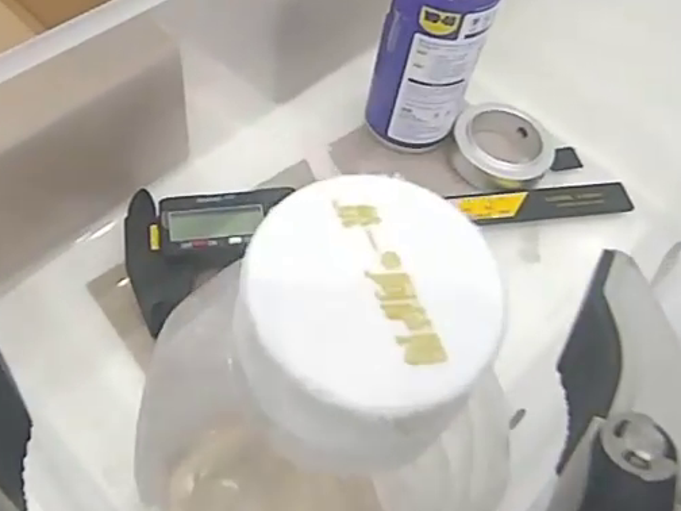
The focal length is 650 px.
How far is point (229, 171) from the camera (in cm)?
30.9
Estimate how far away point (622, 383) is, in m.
0.092
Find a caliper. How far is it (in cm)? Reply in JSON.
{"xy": [207, 230], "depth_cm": 26.7}
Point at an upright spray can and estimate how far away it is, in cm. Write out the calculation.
Position in the image: (437, 35)
Edges: (389, 8), (489, 32)
Apparent span = √((489 - 389)² + (32 - 8)²) = 103 px
True span ≈ 4.2 cm
Distance = focal length · true span / apparent span = 650 · 4.2 / 103 = 26.5 cm
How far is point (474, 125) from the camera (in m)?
0.322
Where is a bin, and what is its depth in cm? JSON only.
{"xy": [23, 127], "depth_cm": 21.9}
